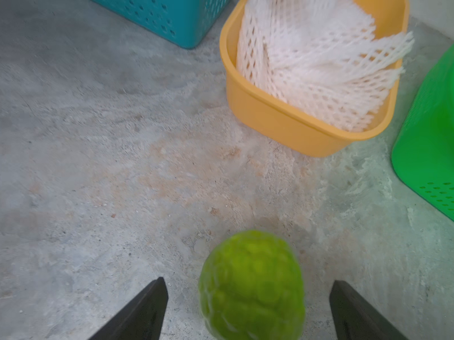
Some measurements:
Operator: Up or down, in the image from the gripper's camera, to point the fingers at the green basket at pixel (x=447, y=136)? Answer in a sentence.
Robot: Go up to aim at the green basket at pixel (x=447, y=136).
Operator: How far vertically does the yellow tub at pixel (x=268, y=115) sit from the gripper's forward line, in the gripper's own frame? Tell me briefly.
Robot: Estimate: 60 millimetres up.
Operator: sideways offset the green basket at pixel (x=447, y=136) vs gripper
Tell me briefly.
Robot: Something like 168 millimetres to the right.
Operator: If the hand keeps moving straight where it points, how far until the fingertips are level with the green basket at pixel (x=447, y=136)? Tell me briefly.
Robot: Roughly 98 millimetres ahead of the tips.
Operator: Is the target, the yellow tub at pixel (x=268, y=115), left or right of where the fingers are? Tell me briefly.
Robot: Going by the photo, right.
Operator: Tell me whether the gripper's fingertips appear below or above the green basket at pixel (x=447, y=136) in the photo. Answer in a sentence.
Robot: In the photo, the gripper's fingertips are below the green basket at pixel (x=447, y=136).
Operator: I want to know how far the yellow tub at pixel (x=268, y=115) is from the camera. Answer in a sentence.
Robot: It's 173 millimetres away.
